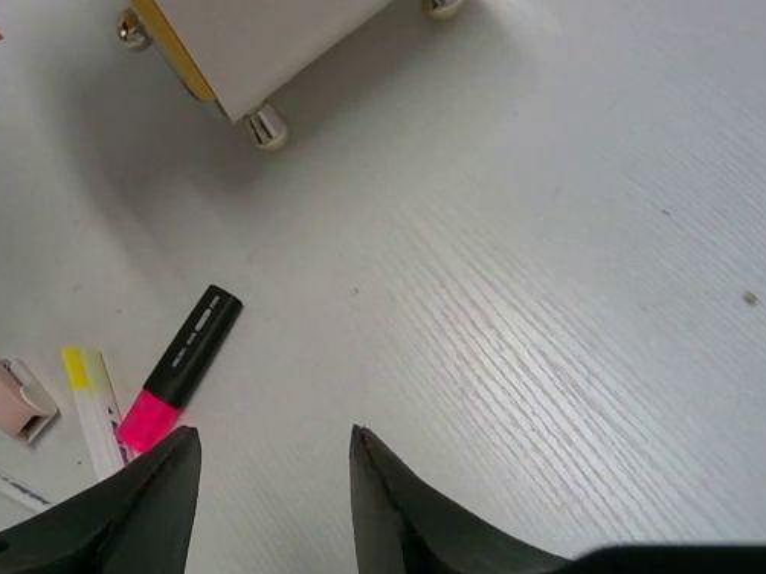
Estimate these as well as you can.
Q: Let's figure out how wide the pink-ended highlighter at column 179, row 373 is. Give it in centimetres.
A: I'd put it at 2.6 cm.
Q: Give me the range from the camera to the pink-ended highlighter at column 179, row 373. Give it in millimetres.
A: Roughly 342 mm.
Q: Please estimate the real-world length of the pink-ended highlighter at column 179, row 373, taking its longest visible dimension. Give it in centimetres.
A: Probably 10.4 cm.
